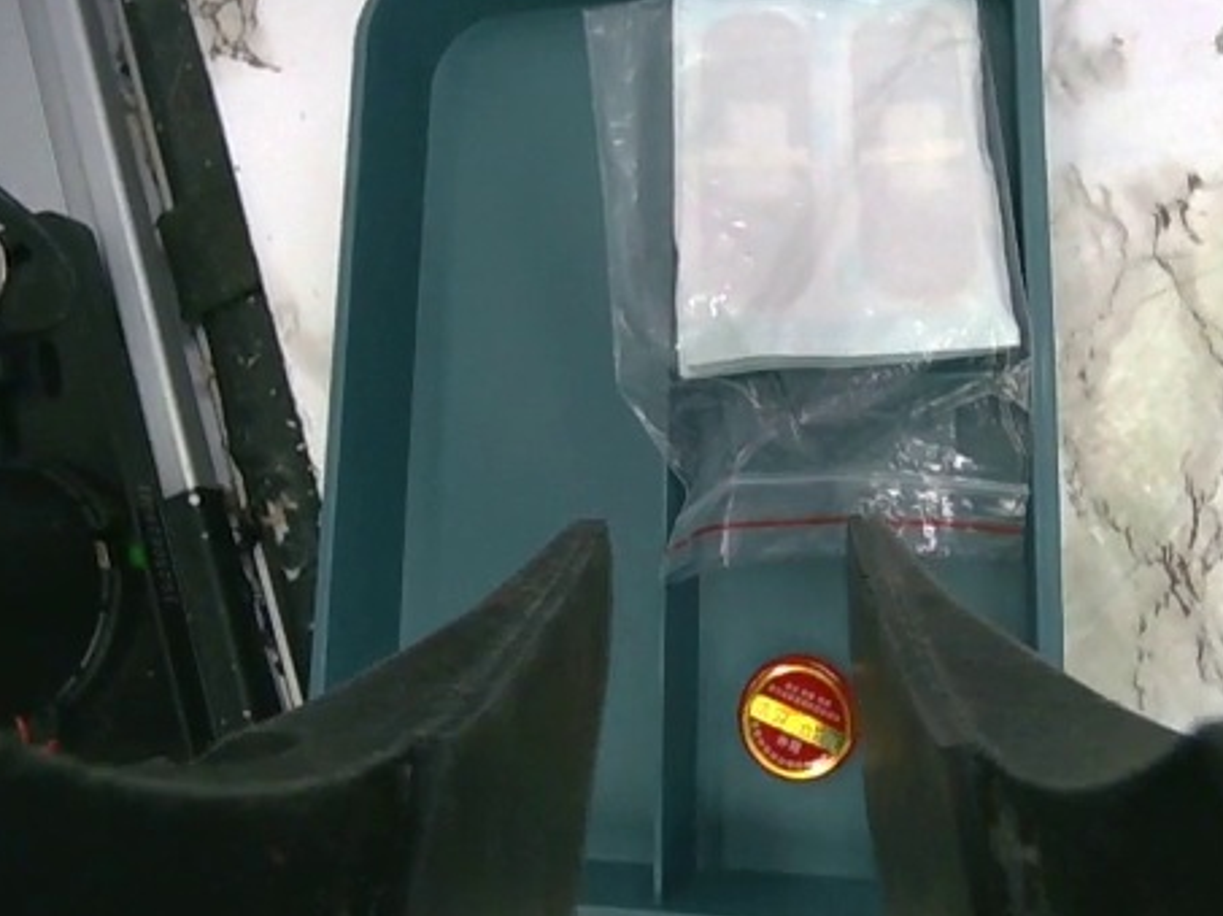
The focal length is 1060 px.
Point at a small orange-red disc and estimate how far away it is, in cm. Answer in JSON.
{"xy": [795, 709], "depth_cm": 22.3}
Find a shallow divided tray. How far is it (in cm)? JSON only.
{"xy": [481, 425], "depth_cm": 25.7}
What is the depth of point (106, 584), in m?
0.258
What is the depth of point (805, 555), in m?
0.232
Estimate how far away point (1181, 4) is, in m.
0.238
